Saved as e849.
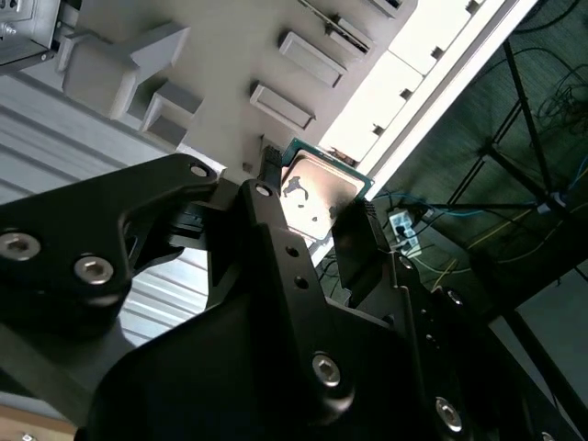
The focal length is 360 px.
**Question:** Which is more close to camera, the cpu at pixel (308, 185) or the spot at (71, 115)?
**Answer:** the cpu at pixel (308, 185)

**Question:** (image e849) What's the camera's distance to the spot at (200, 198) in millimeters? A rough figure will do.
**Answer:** approximately 104 millimetres

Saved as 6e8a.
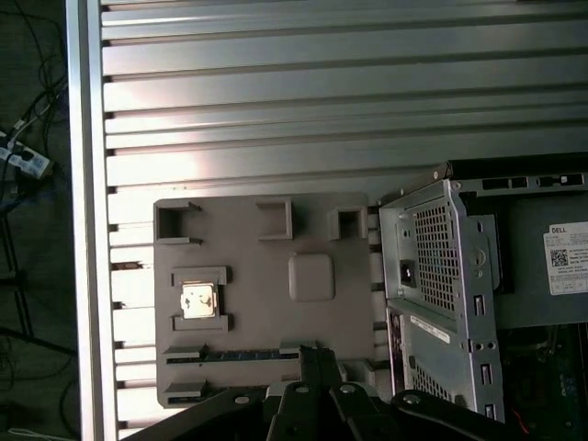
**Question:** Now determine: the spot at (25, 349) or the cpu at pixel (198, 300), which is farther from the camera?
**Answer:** the spot at (25, 349)

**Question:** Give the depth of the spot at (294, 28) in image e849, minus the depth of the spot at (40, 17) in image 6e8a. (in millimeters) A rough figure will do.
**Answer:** -940 millimetres

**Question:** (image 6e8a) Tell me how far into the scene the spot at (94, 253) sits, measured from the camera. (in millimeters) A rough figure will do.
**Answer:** approximately 375 millimetres

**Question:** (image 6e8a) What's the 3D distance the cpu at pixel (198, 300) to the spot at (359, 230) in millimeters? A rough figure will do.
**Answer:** approximately 170 millimetres

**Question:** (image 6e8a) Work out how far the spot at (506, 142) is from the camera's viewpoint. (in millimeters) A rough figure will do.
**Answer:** approximately 387 millimetres

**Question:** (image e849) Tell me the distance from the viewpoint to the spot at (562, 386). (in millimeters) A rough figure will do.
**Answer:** approximately 1000 millimetres

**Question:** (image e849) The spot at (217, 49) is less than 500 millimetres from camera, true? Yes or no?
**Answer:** yes

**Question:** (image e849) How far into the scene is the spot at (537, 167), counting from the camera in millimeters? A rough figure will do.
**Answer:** approximately 1265 millimetres

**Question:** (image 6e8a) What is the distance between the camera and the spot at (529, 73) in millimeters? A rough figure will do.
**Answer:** approximately 392 millimetres

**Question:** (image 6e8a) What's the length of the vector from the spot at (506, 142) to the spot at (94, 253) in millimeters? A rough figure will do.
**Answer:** approximately 452 millimetres

